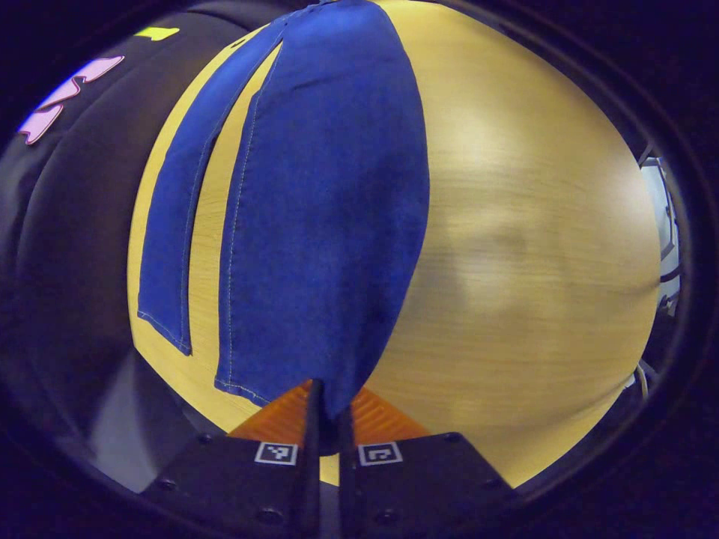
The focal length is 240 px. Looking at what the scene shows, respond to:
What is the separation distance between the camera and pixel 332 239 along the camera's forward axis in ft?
0.472

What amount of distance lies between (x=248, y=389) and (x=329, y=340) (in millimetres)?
107

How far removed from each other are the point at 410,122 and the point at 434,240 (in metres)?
0.088

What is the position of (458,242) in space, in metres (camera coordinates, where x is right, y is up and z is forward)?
(0.052, 0.016, 0.116)

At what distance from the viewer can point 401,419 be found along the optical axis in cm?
8.7

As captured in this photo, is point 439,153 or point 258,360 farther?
point 258,360

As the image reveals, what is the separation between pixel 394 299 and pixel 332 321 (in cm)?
4.2

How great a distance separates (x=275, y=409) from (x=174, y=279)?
9.49 inches

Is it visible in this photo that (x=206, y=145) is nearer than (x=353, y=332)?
No

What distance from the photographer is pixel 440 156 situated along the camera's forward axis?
118 mm

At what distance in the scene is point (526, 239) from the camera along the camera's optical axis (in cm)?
10.1

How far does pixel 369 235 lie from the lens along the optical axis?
0.135 metres

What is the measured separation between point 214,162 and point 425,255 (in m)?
0.250

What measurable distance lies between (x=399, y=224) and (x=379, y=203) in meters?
0.018

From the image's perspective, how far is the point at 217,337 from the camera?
0.193 meters

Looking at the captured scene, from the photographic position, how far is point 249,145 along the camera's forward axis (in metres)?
0.180

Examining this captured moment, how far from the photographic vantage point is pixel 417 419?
119 millimetres

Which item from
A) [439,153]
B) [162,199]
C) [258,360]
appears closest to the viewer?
[439,153]

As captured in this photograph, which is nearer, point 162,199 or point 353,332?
point 353,332

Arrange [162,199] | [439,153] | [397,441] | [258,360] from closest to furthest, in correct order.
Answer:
[397,441], [439,153], [258,360], [162,199]

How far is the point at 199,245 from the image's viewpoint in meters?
0.209

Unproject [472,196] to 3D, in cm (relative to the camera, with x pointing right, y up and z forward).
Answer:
(6.1, 4.3, 11.2)

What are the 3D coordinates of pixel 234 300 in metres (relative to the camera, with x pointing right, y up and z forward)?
(-0.103, -0.029, 0.178)
